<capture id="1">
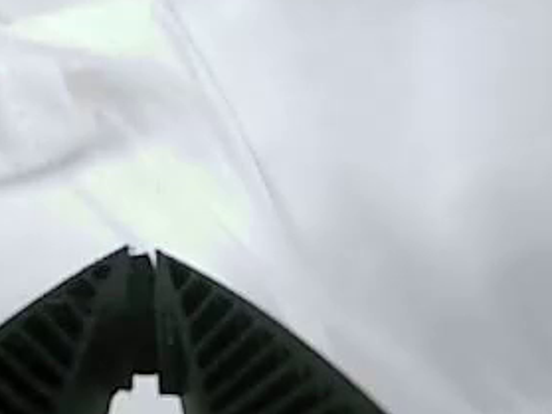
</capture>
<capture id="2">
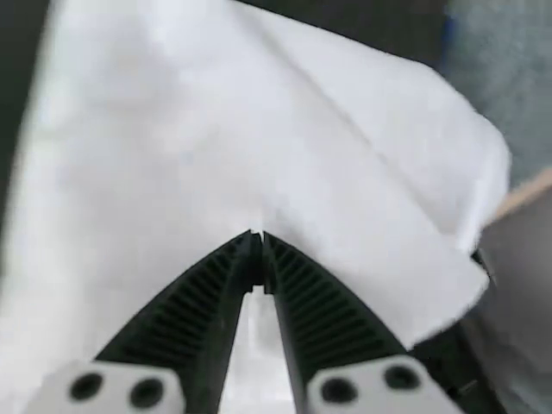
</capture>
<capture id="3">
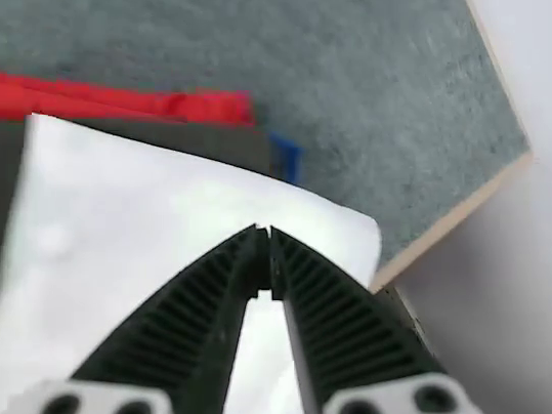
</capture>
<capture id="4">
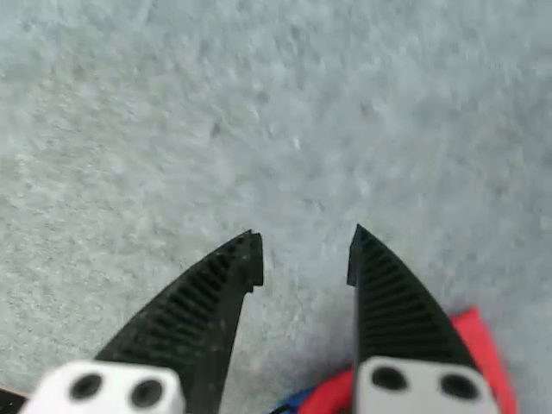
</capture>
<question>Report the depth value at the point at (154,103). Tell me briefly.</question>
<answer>The point at (154,103) sits about 0.231 metres away.</answer>
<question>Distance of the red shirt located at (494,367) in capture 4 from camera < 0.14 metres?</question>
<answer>no</answer>
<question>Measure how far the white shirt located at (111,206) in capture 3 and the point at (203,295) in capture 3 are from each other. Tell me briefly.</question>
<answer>I get 0.131 metres.</answer>
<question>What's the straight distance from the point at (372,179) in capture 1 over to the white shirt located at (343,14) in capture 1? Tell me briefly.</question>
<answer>Somewhere around 0.039 metres.</answer>
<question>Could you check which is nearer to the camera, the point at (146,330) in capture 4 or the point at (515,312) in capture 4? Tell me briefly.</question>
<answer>That's the point at (146,330) in capture 4.</answer>
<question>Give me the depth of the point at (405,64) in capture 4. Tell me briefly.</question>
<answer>Approximately 0.227 metres.</answer>
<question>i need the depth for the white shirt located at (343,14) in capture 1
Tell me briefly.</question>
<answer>It's 0.188 metres away.</answer>
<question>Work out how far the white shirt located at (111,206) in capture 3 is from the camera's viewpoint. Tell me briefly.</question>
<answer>0.220 metres or so.</answer>
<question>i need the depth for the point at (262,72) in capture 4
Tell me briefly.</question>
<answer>I'd estimate 0.227 metres.</answer>
